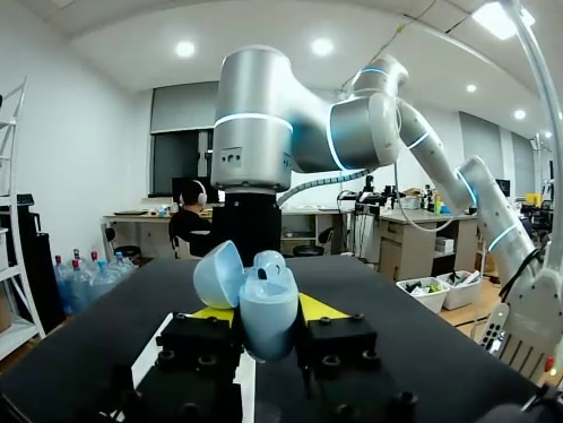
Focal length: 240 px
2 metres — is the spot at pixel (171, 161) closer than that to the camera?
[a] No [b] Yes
a
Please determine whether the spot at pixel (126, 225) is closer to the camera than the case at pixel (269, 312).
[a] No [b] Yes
a
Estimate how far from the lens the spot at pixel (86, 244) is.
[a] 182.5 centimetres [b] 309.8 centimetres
a
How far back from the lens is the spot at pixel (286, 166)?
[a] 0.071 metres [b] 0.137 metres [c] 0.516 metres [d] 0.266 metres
d
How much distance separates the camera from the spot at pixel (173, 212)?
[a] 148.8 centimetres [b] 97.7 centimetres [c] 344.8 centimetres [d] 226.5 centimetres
d
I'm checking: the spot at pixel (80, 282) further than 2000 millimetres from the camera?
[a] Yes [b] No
b
